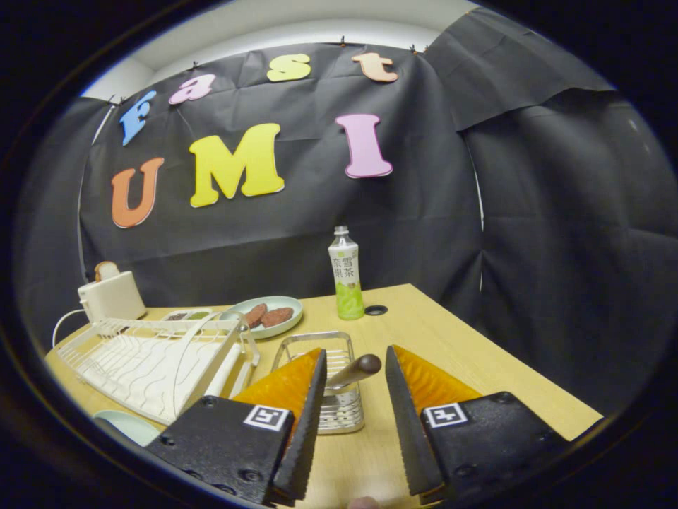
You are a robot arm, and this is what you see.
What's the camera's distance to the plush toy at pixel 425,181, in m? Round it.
not visible
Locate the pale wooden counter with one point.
462,354
